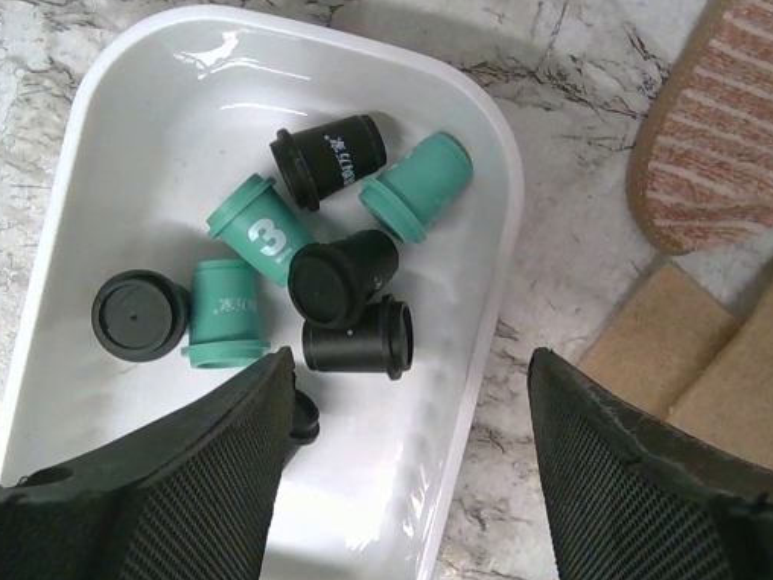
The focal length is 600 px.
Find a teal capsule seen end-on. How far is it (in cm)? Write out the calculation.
Position in the image: (411, 194)
Endpoints: (382, 223), (456, 142)
Size in the image = √((456 − 382)² + (223 − 142)²) = 110 px
Physical size ≈ 4.7 cm
Distance from the camera = focal length × physical size ÷ size in the image = 600 × 4.7 ÷ 110 = 25.6 cm
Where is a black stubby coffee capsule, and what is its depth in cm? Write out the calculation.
Position in the image: (323, 159)
Endpoints: (283, 177), (378, 130)
Size in the image = √((378 − 283)² + (177 − 130)²) = 106 px
Physical size ≈ 4.5 cm
Distance from the camera = focal length × physical size ÷ size in the image = 600 × 4.5 ÷ 106 = 25.5 cm
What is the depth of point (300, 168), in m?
0.24
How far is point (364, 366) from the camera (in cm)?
25.1
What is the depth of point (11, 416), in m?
0.21
